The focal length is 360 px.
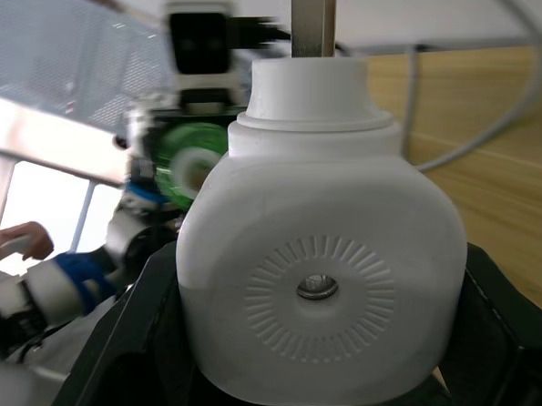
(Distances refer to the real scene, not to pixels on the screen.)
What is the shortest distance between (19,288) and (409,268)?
13.89 inches

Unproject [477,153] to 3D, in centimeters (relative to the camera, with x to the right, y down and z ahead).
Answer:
(20.1, -4.8, 34.1)

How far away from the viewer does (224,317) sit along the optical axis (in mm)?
72

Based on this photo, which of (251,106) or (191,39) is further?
(191,39)

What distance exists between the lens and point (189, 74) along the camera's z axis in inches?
9.10

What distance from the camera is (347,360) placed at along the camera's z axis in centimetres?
7.6

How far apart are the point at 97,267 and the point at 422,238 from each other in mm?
346

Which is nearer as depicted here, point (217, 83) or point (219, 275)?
point (219, 275)

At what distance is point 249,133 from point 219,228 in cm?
2.0

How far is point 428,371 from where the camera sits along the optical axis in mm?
76

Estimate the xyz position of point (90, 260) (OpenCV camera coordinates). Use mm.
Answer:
(-176, 57, 349)

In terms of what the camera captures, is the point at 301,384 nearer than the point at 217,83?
Yes

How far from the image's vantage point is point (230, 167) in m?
0.071

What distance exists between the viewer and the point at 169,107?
0.744 ft

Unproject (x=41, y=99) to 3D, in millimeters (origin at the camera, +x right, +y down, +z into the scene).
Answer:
(-727, -327, 1128)

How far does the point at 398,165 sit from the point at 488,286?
0.029 meters

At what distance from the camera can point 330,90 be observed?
0.066m

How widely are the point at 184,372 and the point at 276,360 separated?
0.77 inches

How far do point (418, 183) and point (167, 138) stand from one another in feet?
0.552

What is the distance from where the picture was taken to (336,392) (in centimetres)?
7.9

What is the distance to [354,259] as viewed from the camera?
6.8 cm
